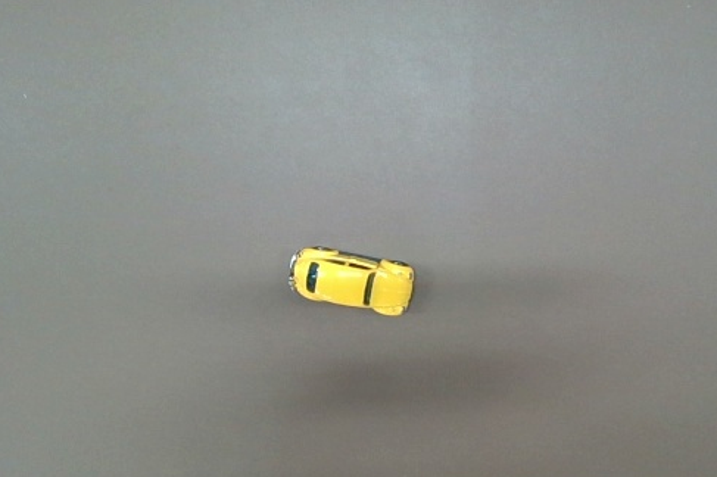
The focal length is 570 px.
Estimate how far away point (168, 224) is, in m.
0.512
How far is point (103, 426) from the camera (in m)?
0.548
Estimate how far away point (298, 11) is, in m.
0.479
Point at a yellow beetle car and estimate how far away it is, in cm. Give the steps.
Pixel: (334, 276)
Edges: (290, 269), (412, 291)
Size in the image = sqrt((412 - 290)^2 + (291 - 269)^2) = 124 px
Actual size: about 10.8 cm
Distance from the camera = focal length * actual size / size in the image = 570 * 10.8 / 124 = 49.6 cm
